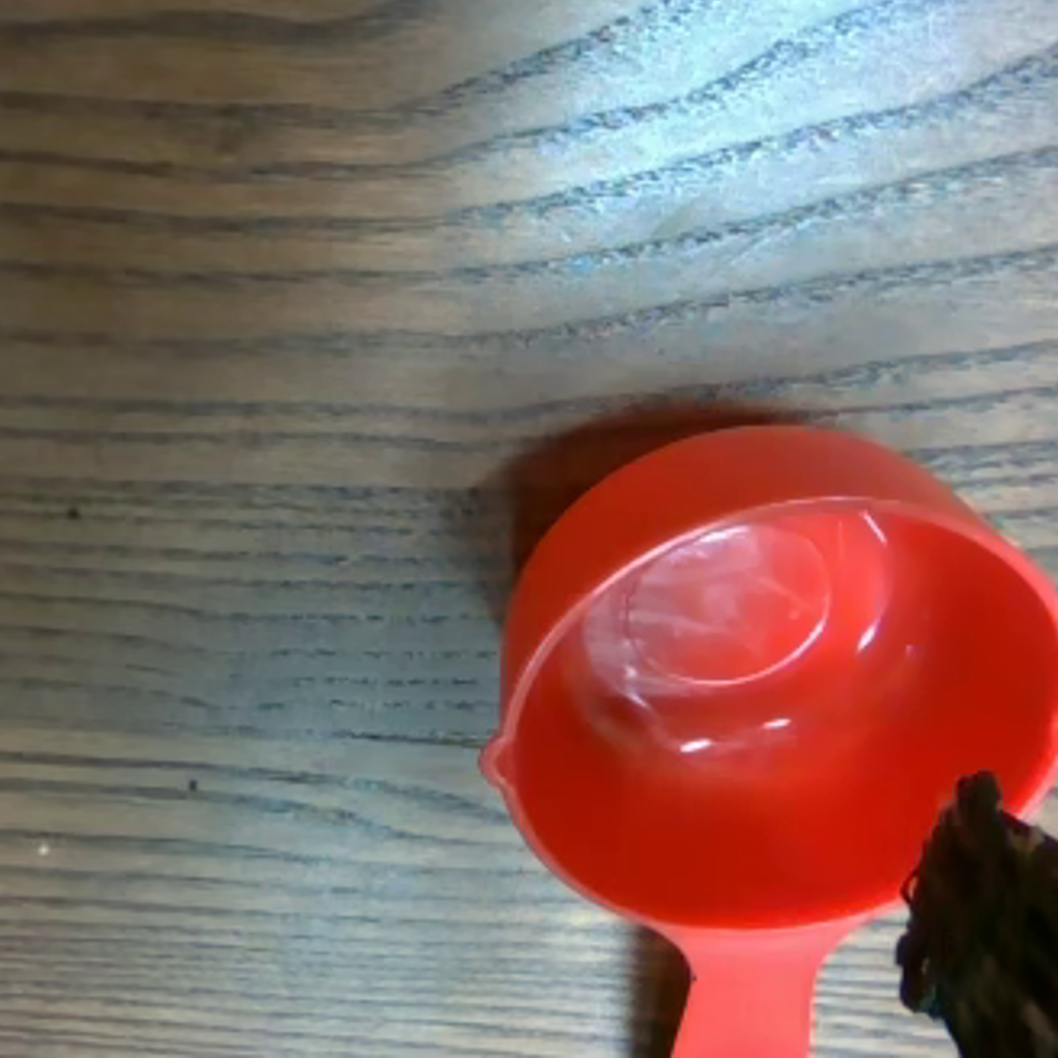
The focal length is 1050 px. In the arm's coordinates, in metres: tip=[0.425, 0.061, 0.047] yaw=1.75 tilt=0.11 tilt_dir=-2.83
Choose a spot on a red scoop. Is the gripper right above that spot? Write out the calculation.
Red scoop: at (791, 653)
Where the gripper would land: (438, 592)
Gap right in the picture ≈ 0.049 m
Gap up in the picture ≈ -0.007 m
Picture right, in the arm's axes = (cos(yaw), sin(yaw)) = (cos(1.75), sin(1.75)) = (-0.178, 0.984)
Picture up, in the arm's axes = (-sin(yaw), cos(yaw)) = (-0.984, -0.178)
Move = gap right × picture right + gap up × picture up = 0.049 × (-0.178, 0.984) + (-0.007) × (-0.984, -0.178) = (-0.002, 0.049) m
Target = tip + move = (0.425, 0.061) + (-0.002, 0.049) = (0.423, 0.110) m
Length of the move = √((-0.002)² + 0.049²) = 0.049 m
Lined up (within 0.02 m)? 0.049 ≥ 0.02, so no
